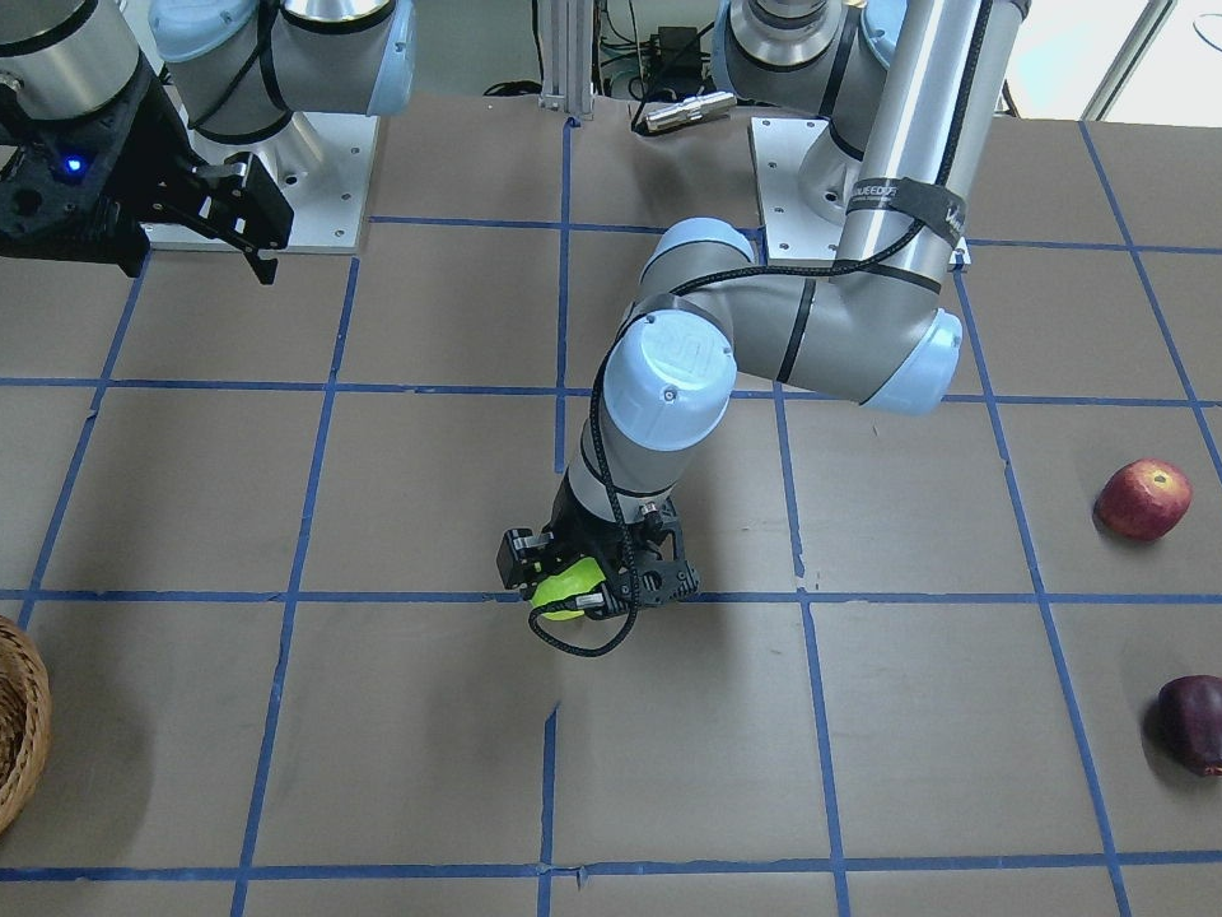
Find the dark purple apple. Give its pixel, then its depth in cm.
(1207, 722), 75.7 cm
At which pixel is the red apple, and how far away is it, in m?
(1139, 499), 0.870 m
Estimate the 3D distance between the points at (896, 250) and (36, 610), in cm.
81.3
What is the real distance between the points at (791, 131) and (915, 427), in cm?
46.2
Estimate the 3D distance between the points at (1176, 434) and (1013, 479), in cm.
20.9
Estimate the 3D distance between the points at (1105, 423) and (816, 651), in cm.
44.3
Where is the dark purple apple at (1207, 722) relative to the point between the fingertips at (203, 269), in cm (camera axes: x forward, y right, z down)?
14.7, 78.7, 35.5
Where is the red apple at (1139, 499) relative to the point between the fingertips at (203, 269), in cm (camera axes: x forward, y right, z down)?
26.0, 79.5, 16.9
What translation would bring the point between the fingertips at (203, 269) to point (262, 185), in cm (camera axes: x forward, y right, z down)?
-7.5, 7.2, -3.4
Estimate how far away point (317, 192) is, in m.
1.085
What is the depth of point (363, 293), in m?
1.028
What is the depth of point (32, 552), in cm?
85.1
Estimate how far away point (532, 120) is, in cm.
117.4
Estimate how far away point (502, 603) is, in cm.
84.3
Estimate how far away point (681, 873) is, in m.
0.739
